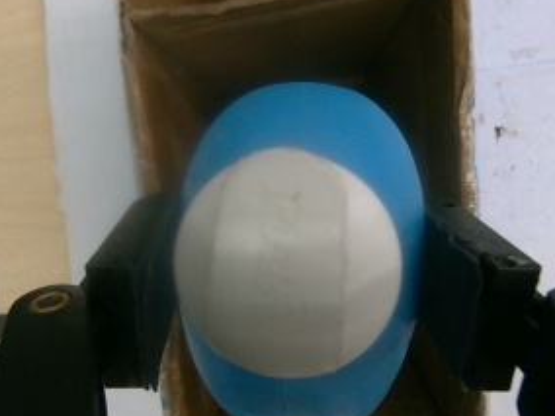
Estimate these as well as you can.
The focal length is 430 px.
Q: How far does the camera sit from point (63, 278)? [centimetres] Just the number.
A: 32.5
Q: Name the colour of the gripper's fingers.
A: The gripper's fingers are black.
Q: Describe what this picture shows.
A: Two black gripper fingers are on either side of a rounded blue object with a large whitish oval on its face, above an open brown cardboard box.
Q: Which lies at the greater depth: the box at (159, 32) or point (86, 209)?
A: point (86, 209)
Q: Which is the closer of the two, point (270, 299) or point (6, 94)?
A: point (270, 299)
Q: What's the distance from my viewpoint to point (354, 278)? [centimetres] Just the number.
A: 7.4
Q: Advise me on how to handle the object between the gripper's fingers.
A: Keep a firm, even grip on both of its sides, as its rounded shape could slip, and keep it clear of the box's walls as you move it.
